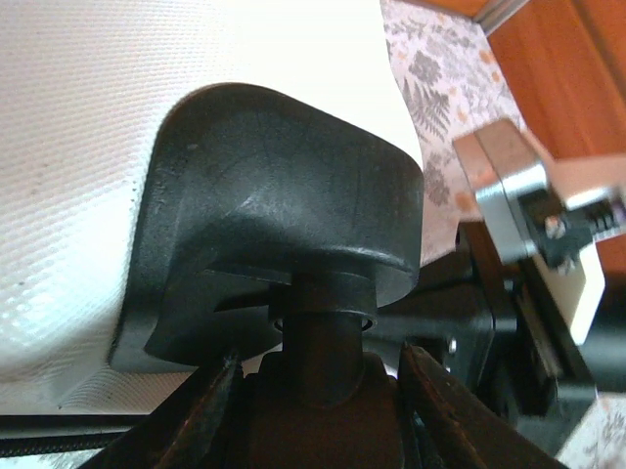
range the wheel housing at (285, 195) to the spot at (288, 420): 4.3 centimetres
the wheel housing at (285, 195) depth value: 6.6 centimetres
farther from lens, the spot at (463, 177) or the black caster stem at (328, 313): the spot at (463, 177)
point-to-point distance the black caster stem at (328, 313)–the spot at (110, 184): 4.4 centimetres
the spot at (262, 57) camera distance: 7.0 centimetres
